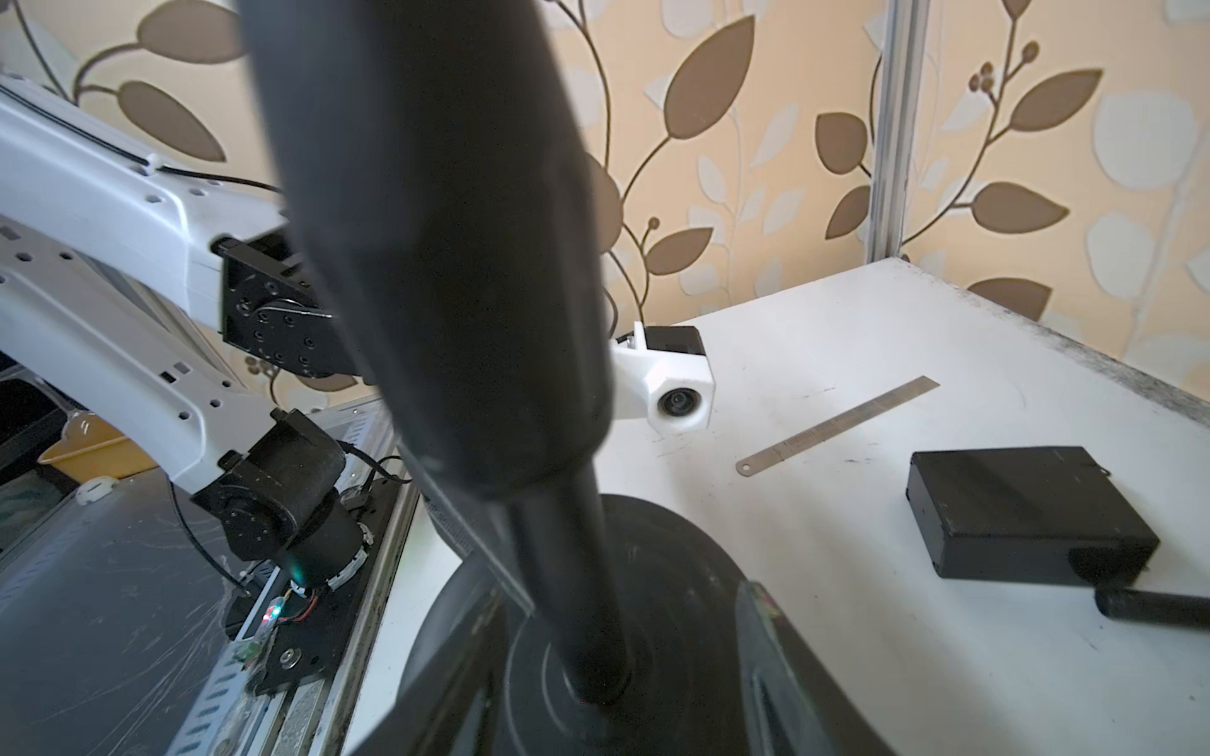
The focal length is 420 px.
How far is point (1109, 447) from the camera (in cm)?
32.5
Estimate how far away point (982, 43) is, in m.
0.455
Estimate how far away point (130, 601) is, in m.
0.448
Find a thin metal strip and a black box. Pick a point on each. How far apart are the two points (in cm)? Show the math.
Thin metal strip: at (867, 411), depth ≈ 41.3 cm
Black box: at (1023, 515), depth ≈ 26.1 cm
Difference in the image plane ≈ 4.7 cm
Depth difference = 41.3 − 26.1 = 15.2 cm
Straight-line distance = √(difference in the image plane² + depth difference²) = √(4.7² + 15.2²) = 15.9 cm
